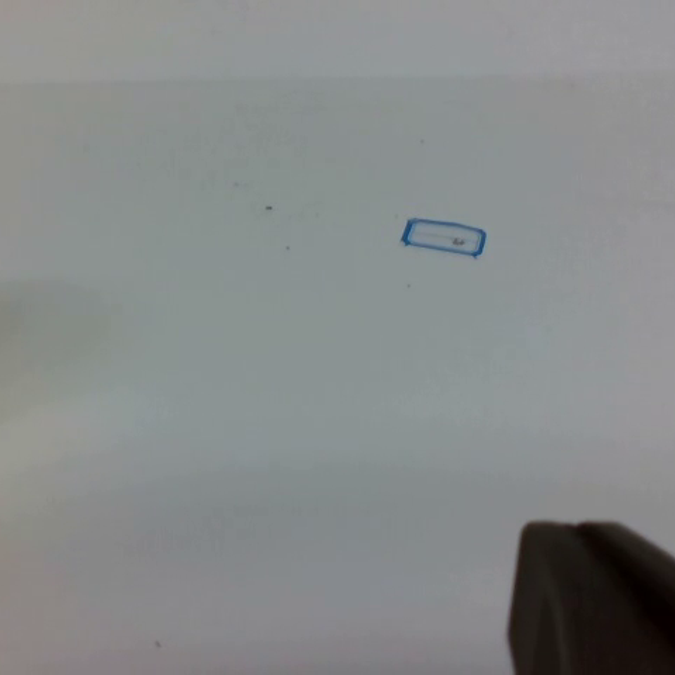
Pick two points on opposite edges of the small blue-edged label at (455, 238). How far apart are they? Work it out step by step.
Physical size: about 3.7 cm
Opposite edges: (403, 229), (484, 243)
Size in pixels = sqrt((484 - 403)^2 + (243 - 229)^2) = 82 px
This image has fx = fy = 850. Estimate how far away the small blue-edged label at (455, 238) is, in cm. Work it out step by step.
Distance from the camera = focal length * physical size / size in pixels = 850 * 3.7 / 82 = 38.4 cm
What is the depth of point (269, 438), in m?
0.304
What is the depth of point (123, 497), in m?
0.286
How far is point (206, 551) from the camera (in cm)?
27.0
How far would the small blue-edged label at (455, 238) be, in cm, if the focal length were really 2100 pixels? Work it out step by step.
Distance from the camera = focal length * physical size / size in pixels = 2100 * 3.7 / 82 = 94.8 cm
